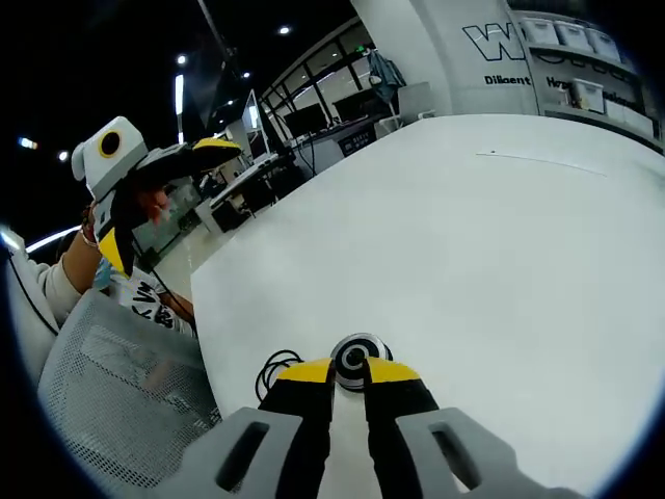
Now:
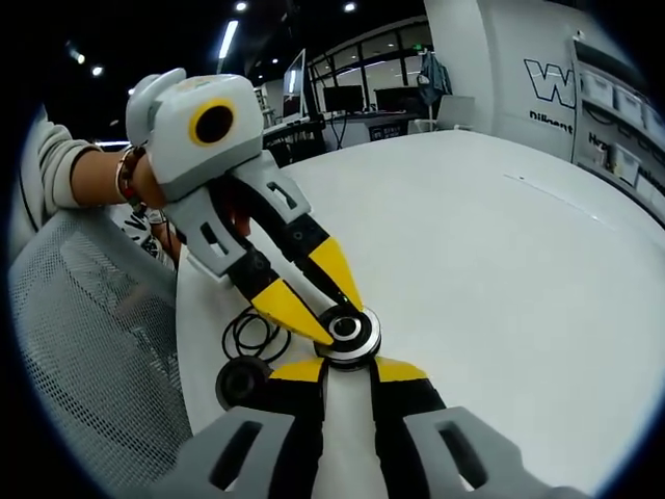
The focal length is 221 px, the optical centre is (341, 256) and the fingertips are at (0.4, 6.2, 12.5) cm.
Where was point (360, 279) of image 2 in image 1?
[359, 302]
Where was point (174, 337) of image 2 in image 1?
[210, 395]
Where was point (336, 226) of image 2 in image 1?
[326, 256]
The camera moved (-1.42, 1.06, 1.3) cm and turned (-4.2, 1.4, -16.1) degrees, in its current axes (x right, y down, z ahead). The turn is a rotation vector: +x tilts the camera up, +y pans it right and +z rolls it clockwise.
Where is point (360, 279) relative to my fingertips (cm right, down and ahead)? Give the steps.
Match in image 1: (359, 302)
Lens distortion: small
With the camera's turn undone = (359, 302) rotated by (4.2, -1.4, 16.1) degrees = (342, 288)
Disparity in x = 342 - 360 = -18 px
Pixels from centre = 342 - 341 = 1 px
Depth = (focal length · move right - pixels from centre · move ahead) / disparity = (221 · (-1.42) - 1 · 1.3) / (-18) = (-313.82 - 1.3) / (-18) = -315.12 / (-18) = 17.5 cm
Right of the camera = (x - centre x) · depth / focal length = (360 - 341) · 17.5 / 221 = 1.5 cm
Down from the camera = (y - centre y) · depth / focal length = (279 - 256) · 17.5 / 221 = 1.8 cm
From the fingertips = (right, down, depth) - fingertips = (1.5, 1.8, 17.5) - (0.4, 6.2, 12.5) = (1.1, -4.4, 5.0) cm
Is that point where the fingertips would close? no
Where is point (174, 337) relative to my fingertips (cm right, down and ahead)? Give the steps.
Match in image 1: (210, 395)
Lens distortion: too large to triangulate
Depth by eye ≈ 18.0 cm
Right of the camera ≈ -18.6 cm
Down from the camera ≈ 8.9 cm
From the fingertips = (right, down, depth) - fingertips = (-18.6, 8.9, 18.0) - (0.4, 6.2, 12.5) = (-19.0, 2.7, 5.5) cm
Is that point where the fingertips would close? no
